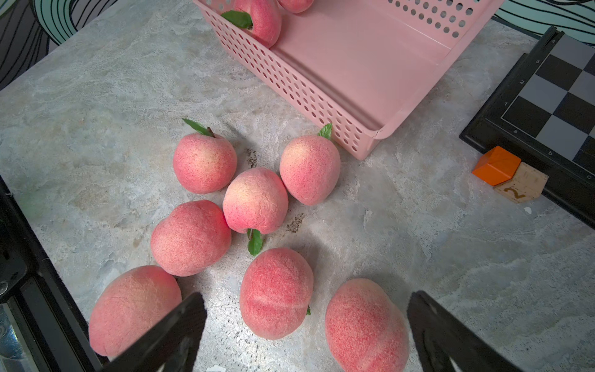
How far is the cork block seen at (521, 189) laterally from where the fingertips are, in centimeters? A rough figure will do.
25 cm right
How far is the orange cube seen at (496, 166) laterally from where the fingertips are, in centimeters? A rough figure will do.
23 cm right
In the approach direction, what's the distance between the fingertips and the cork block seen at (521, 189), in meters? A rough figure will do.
0.15 m
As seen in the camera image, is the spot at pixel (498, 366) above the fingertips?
no
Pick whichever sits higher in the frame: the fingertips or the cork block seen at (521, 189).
the cork block seen at (521, 189)
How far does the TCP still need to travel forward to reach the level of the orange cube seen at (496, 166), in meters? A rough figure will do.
0.17 m
